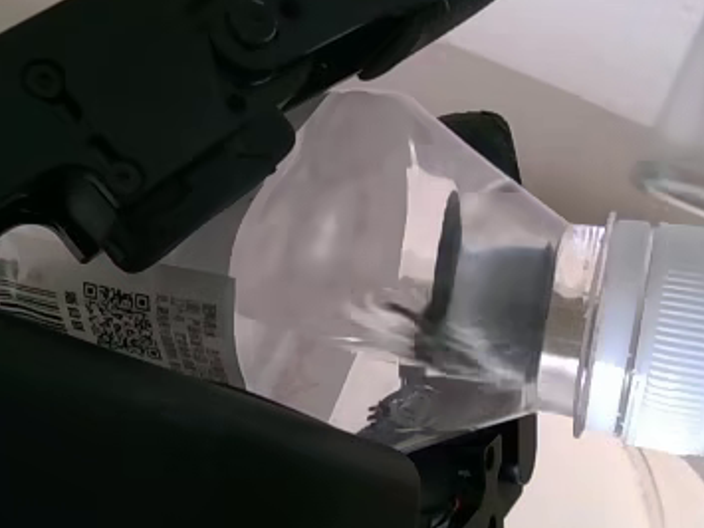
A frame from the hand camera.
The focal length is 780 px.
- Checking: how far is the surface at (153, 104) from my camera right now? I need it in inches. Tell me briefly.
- Looks like 3.1 inches.
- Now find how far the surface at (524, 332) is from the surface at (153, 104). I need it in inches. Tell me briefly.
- approx 2.2 inches
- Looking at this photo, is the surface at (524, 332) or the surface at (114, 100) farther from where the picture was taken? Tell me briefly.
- My answer is the surface at (524, 332).
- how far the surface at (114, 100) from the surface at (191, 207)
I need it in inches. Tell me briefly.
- I get 0.5 inches.
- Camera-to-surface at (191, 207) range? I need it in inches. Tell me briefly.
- Looks like 3.2 inches.
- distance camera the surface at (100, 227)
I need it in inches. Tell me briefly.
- I'd estimate 3.2 inches.
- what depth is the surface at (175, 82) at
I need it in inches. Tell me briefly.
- About 3.1 inches from the camera.
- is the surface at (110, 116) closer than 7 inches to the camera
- Yes
